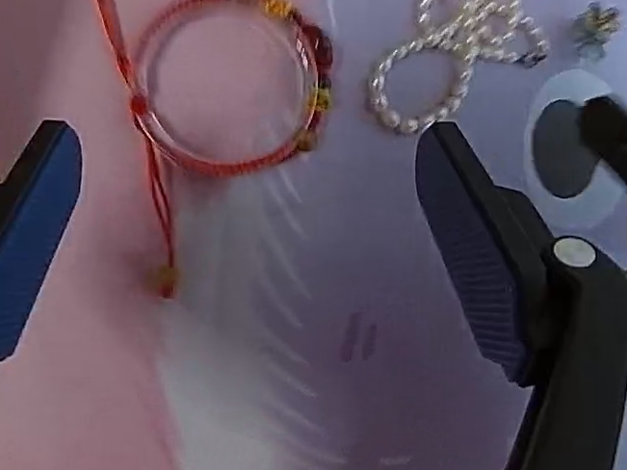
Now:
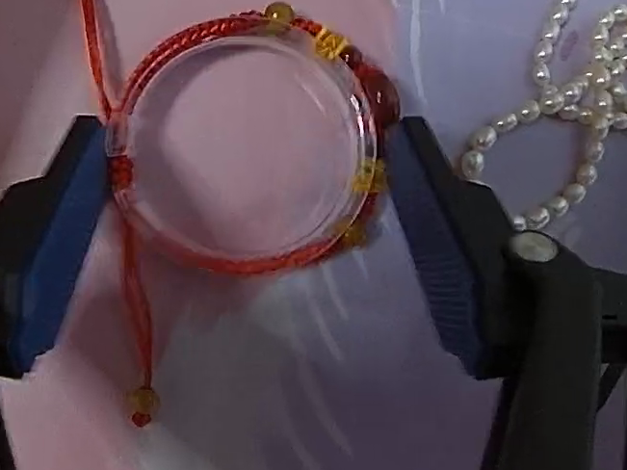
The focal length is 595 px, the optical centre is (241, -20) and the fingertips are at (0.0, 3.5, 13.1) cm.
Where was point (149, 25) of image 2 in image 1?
out of view
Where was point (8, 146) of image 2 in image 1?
[39, 95]
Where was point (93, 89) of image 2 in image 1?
[108, 46]
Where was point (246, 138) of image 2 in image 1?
[221, 74]
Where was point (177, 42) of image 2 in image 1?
[167, 9]
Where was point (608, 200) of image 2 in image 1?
[477, 111]
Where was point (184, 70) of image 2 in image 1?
[172, 28]
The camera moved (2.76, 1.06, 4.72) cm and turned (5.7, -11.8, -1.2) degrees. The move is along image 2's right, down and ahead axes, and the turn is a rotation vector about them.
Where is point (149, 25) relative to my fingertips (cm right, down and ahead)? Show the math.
In image 1: out of view, so can't triangulate
Depth by eye ≈ 14.0 cm
Right of the camera = (x - centre x) * depth / focal length = (149 - 241) * 14.0 / 595 = -2.2 cm
Down from the camera = (y - centre y) * depth / focal length = (25 - (-20)) * 14.0 / 595 = 1.1 cm
From the fingertips = (right, down, depth) - fingertips = (-2.2, 1.1, 14.0) - (0.0, 3.5, 13.1) = (-2.2, -2.4, 0.9) cm
Between the fingers? no
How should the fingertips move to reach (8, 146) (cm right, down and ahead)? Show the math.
In image 1: (39, 95)
Lens distortion: noticeable, but triangulation still works here
Without the rotation = (39, 95) rotated by (-5.7, 11.8, 1.2) degrees = (163, 148)
Parallax in x = 163 - 8 = 155 px
Pixels from centre = 163 - 241 = -78 px
Depth = (focal length * move right - pixels from centre * move ahead) / parallax = (595 * 2.76 - (-78) * 4.72) / 155 = (1642.2 - (-368.16)) / 155 = 2010.36 / 155 = 13.0 cm
Right of the camera ≈ -5.6 cm
Down from the camera ≈ 4.0 cm
From the fingertips = (right, down, depth) - fingertips = (-5.6, 4.0, 13.0) - (0.0, 3.5, 13.1) = (-5.6, 0.5, -0.1) cm
Between the fingers? no
